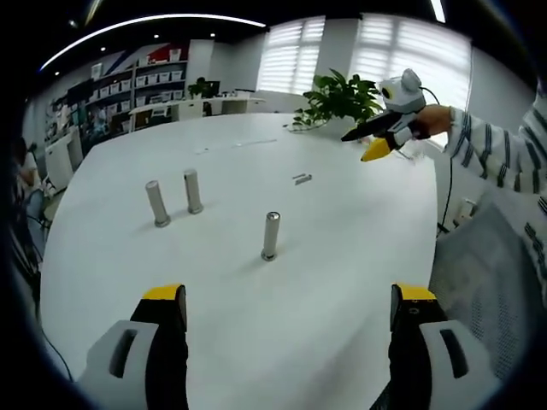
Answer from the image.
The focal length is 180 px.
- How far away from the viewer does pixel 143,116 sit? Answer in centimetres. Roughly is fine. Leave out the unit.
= 292
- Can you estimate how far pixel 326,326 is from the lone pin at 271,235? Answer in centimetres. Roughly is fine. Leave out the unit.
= 11
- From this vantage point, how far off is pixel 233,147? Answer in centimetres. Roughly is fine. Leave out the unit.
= 49
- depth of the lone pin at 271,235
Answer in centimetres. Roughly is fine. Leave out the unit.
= 18
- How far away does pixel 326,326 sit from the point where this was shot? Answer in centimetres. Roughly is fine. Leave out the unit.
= 15
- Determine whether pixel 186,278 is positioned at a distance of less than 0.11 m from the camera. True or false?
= false
